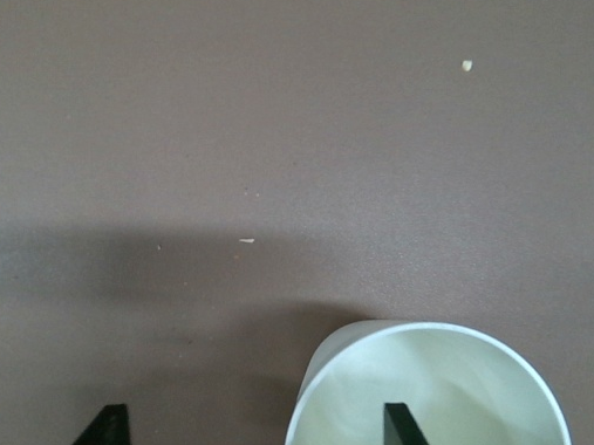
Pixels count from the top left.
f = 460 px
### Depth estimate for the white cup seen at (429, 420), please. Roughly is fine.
~19 centimeters

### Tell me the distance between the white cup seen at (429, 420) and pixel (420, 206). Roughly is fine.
~9 centimeters

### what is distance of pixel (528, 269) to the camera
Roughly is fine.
~20 centimeters

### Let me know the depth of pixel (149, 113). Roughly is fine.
~20 centimeters

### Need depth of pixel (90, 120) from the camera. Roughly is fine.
~20 centimeters

